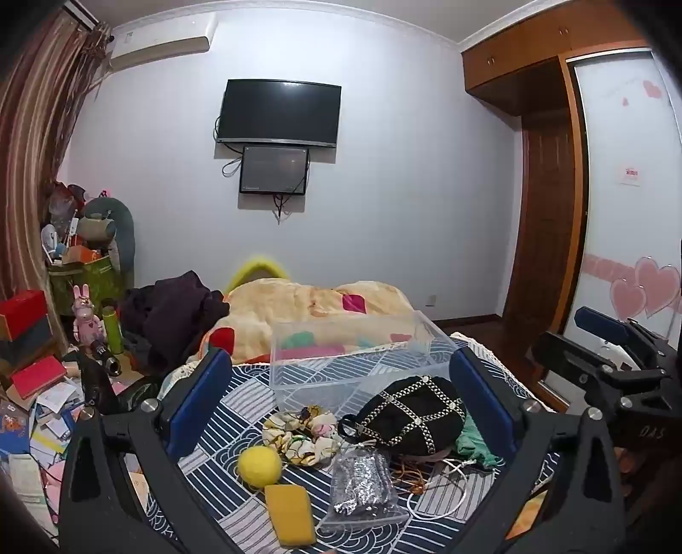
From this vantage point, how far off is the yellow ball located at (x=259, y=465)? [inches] The yellow ball located at (x=259, y=465) sits about 7.5 in away.
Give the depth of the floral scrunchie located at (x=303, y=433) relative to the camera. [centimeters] The floral scrunchie located at (x=303, y=433) sits about 26.5 cm away.
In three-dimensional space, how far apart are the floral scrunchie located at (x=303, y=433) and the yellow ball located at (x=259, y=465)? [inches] The distance is about 3.2 in.
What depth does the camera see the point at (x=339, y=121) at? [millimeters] Approximately 1398 mm.
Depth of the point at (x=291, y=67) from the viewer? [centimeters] 127.2 cm.
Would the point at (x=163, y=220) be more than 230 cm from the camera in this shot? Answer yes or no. No.
